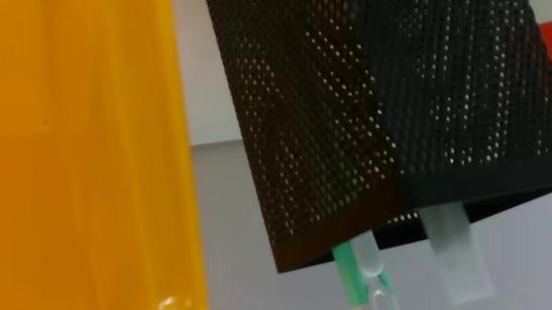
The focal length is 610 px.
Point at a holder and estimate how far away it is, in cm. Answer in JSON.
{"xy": [405, 93], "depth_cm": 15.3}
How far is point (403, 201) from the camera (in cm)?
14.1
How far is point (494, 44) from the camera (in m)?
0.17
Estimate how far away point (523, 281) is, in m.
0.46
